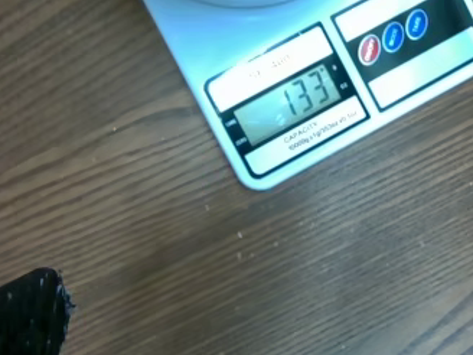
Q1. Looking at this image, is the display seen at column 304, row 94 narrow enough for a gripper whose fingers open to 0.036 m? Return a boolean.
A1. true

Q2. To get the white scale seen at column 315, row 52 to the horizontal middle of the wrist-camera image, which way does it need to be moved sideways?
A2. left

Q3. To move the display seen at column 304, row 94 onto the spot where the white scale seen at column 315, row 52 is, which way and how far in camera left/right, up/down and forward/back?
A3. 0.005 m right; 0.021 m up; 0.000 m back

